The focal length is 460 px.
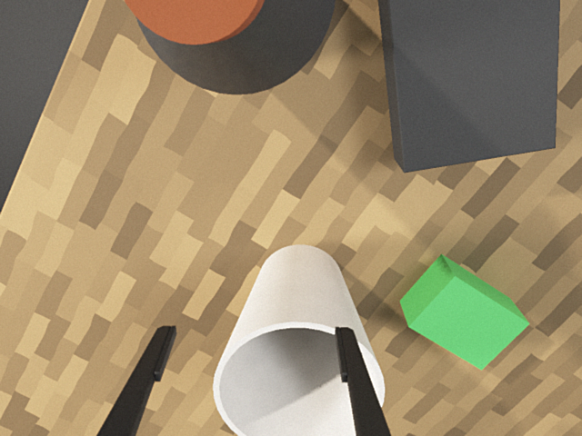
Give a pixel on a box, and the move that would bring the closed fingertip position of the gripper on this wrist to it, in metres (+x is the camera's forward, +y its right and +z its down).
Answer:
[469, 78], offset (0.078, 0.108, -0.115)

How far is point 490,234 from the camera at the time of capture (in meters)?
0.316

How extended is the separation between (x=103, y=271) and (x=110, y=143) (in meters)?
0.097

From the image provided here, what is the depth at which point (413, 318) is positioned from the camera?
1.013ft

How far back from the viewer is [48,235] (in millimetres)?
326

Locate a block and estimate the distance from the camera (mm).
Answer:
(462,312), 303 mm

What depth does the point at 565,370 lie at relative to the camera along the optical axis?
14.05 inches

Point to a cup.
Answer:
(292, 361)

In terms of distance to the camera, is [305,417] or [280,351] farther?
[280,351]

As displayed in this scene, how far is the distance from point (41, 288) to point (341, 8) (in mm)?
288

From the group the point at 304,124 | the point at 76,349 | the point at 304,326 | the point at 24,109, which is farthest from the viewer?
the point at 24,109

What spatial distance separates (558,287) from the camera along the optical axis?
1.081 ft

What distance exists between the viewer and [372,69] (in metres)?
0.277

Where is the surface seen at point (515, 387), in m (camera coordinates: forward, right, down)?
(0.365, 0.178, 0.135)

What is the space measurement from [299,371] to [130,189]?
165mm

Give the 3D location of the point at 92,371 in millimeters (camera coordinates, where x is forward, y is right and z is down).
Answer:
(371, -161, 124)

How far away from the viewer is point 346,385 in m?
0.269

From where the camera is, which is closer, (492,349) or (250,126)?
(250,126)

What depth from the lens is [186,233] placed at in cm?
32.2

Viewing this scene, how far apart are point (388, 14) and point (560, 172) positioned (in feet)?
0.518
